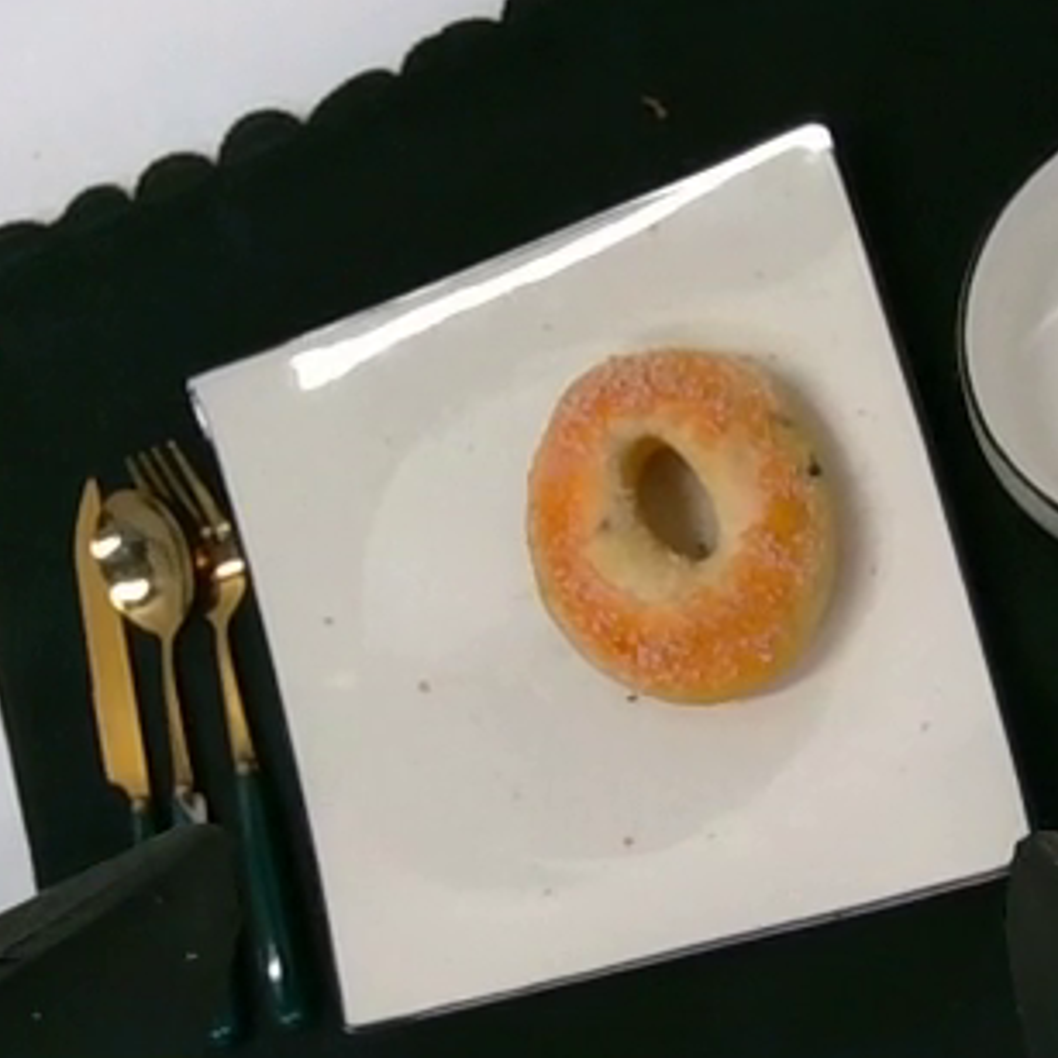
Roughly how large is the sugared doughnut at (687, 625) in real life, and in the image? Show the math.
True size ≈ 9.3 cm
Edges: (682, 353), (682, 701)
Apparent size = 701 - 353 = 348 px
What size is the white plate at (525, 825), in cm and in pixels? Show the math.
True size ≈ 21.2 cm
Edges: (520, 252), (693, 944)
Apparent size = sqrt((693 - 520)^2 + (944 - 252)^2) = 713 px
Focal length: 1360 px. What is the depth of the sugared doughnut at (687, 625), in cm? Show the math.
Depth = focal length * true size / apparent size = 1360 * 9.3 / 348 = 36.3 cm
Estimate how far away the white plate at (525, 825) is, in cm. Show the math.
Depth = focal length * true size / apparent size = 1360 * 21.2 / 713 = 40.4 cm
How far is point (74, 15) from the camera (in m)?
0.483
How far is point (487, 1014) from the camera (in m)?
0.407
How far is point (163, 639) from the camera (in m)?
0.451
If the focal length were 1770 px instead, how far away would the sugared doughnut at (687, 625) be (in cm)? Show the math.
Depth = focal length * true size / apparent size = 1770 * 9.3 / 348 = 47.3 cm
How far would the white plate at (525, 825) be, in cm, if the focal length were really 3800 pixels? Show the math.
Depth = focal length * true size / apparent size = 3800 * 21.2 / 713 = 113.0 cm
